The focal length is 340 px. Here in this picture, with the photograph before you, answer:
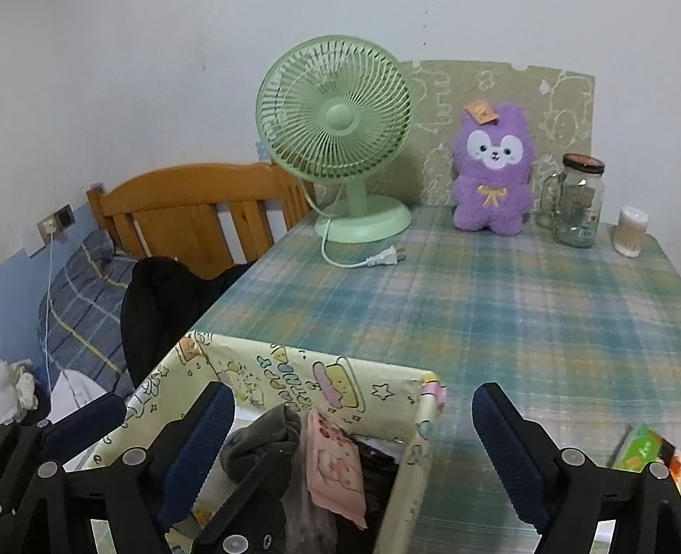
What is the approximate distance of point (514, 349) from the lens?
310mm

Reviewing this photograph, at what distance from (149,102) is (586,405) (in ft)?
3.546

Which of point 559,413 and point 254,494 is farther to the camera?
point 559,413

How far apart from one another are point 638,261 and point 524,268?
9.14 inches

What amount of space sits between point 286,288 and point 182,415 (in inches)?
10.04

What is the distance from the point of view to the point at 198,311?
0.827 metres

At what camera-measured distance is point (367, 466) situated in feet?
0.655

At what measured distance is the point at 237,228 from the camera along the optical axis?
835mm

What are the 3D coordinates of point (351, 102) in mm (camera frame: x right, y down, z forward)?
(12, -223, 392)

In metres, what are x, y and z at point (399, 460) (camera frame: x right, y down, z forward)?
(0.042, 0.131, 0.216)

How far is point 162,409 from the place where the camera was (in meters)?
0.216

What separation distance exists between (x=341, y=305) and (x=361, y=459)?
0.230m

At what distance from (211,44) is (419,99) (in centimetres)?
47.9

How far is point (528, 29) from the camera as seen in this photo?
0.385 meters

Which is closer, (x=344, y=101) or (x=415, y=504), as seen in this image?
(x=415, y=504)

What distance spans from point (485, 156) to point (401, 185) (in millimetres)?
203

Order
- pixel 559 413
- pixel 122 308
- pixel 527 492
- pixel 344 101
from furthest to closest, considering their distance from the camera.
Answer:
1. pixel 122 308
2. pixel 344 101
3. pixel 559 413
4. pixel 527 492

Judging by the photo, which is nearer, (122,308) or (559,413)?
(559,413)

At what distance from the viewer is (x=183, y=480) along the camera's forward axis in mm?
70

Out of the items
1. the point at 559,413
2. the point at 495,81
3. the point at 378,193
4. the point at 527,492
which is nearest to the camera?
the point at 527,492

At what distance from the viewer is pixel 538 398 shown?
0.255 metres

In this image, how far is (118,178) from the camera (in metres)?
0.941

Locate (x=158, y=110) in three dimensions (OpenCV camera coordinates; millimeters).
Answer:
(-492, -453, 737)
